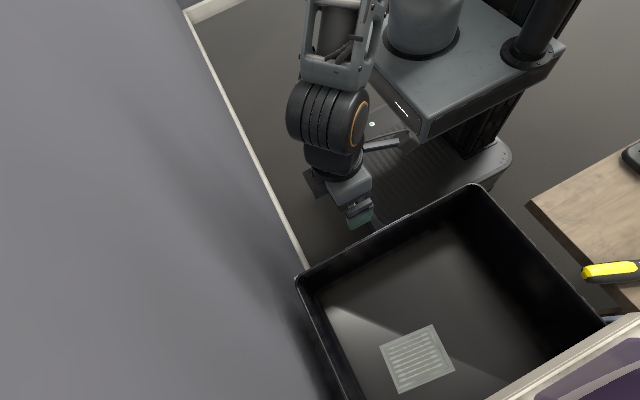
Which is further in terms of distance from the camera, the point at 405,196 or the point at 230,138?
the point at 405,196

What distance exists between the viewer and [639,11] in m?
1.454

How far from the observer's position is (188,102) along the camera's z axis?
1.755 feet

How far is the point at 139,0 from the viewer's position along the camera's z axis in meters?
0.582

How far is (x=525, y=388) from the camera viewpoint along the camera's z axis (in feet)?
0.906

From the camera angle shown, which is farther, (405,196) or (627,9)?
(627,9)

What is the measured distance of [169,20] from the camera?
91.9 cm

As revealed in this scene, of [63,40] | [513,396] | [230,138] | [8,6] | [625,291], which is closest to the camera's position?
[8,6]

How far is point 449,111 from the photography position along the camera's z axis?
0.544 m

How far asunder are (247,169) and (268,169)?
489mm

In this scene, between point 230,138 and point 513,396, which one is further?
point 230,138

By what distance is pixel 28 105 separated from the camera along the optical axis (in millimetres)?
141

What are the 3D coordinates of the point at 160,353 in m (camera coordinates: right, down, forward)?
(-0.077, 0.074, 0.142)

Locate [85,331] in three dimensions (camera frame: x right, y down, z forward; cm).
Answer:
(-8.8, 4.9, 11.0)

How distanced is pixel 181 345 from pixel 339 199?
251 mm

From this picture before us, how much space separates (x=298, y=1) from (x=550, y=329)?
7.113 ft

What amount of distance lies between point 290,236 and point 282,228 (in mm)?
107

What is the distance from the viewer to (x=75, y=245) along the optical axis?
126 mm

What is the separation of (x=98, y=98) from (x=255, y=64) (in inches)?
66.63

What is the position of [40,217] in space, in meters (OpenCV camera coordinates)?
(-0.111, 0.007, 0.116)

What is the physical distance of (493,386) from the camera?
0.442m

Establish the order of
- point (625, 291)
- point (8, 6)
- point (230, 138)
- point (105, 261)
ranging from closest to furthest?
1. point (105, 261)
2. point (8, 6)
3. point (625, 291)
4. point (230, 138)

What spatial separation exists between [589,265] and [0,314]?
483mm
